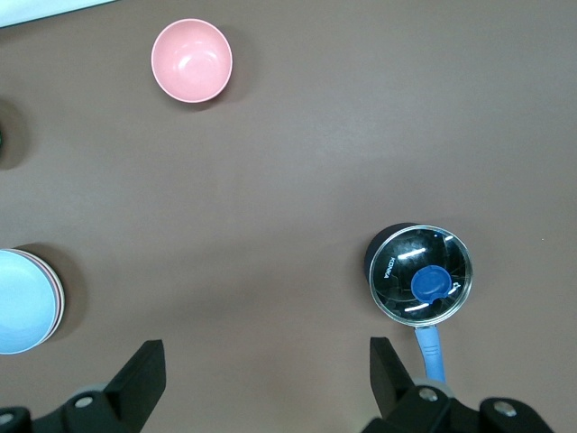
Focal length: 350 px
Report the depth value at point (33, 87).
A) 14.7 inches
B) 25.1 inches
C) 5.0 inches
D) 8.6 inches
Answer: B
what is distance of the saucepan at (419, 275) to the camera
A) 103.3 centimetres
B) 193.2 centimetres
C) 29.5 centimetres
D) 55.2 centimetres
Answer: D
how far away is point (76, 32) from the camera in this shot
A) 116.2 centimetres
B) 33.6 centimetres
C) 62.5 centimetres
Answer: C
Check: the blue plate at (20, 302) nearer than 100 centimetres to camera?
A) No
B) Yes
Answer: B
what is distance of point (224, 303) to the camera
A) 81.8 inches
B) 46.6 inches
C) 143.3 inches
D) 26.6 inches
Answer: D
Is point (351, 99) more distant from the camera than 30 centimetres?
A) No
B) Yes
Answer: B
